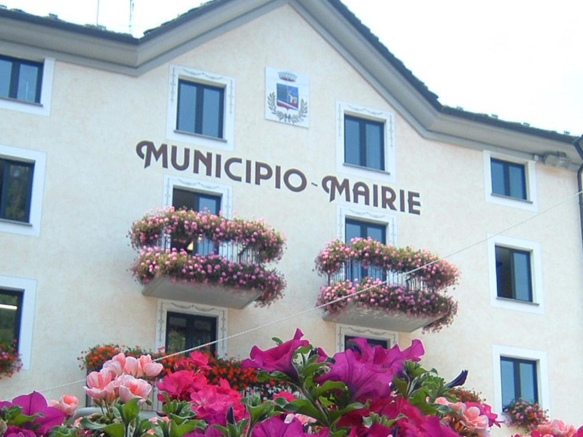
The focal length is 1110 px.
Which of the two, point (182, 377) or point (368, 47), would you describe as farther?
point (368, 47)

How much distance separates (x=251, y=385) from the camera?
19360 millimetres

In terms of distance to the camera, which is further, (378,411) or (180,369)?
(180,369)

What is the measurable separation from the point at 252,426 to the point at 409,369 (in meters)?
0.81

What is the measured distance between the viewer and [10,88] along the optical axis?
795 inches

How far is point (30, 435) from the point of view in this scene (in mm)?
3847

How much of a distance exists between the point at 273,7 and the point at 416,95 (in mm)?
3620

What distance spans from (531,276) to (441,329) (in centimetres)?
326

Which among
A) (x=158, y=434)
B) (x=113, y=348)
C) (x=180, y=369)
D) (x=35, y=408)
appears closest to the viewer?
(x=158, y=434)

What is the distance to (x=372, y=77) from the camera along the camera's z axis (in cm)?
2388

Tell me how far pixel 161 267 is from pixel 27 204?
278cm

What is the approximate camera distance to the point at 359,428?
3.67 meters

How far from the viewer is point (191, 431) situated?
353cm

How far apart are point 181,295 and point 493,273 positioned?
736 cm

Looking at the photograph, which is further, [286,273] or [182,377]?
[286,273]

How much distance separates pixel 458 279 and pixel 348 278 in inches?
118

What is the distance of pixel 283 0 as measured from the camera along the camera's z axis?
23.1 metres

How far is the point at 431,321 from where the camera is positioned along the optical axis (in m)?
21.3

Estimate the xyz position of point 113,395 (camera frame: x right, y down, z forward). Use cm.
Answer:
(-65, 65, 403)

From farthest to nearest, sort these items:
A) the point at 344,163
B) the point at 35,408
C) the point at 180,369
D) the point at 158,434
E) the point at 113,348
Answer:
the point at 344,163, the point at 113,348, the point at 180,369, the point at 35,408, the point at 158,434

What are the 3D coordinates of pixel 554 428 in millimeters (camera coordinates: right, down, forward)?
(1189, 953, 5027)

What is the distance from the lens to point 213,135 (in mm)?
21590

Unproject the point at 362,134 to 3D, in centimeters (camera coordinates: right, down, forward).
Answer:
(151, -179, 2353)
